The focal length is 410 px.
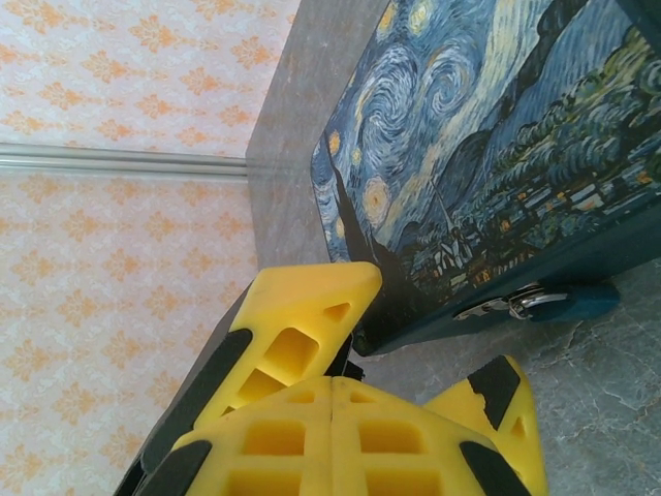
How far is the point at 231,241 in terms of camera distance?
0.773 metres

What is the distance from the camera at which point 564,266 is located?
0.117 meters

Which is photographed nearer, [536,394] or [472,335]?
[536,394]

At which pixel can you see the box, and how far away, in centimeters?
[496,155], 12.2 centimeters

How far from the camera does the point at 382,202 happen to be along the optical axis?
0.181 metres

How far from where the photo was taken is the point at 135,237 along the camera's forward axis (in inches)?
27.97

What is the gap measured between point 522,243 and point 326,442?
81 millimetres

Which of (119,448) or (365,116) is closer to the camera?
(365,116)

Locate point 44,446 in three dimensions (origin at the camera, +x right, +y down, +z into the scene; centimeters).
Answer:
(-40.5, 28.3, 56.0)

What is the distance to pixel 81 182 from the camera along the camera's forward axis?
0.706 metres

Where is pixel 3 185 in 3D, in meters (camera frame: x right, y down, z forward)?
(-0.543, -0.097, 0.657)

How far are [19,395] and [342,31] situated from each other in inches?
25.41

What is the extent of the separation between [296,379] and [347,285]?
2.7 cm

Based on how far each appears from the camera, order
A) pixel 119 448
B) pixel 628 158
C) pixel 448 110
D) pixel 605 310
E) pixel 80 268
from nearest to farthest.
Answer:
pixel 628 158, pixel 448 110, pixel 605 310, pixel 119 448, pixel 80 268

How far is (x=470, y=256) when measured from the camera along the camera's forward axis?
0.133m

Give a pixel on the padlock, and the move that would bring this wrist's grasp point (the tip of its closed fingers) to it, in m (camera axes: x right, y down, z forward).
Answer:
(566,302), offset (0.088, -0.013, 0.060)

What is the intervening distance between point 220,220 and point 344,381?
732mm

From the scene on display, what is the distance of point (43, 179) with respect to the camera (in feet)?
2.243

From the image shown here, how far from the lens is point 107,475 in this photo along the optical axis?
57.6 cm
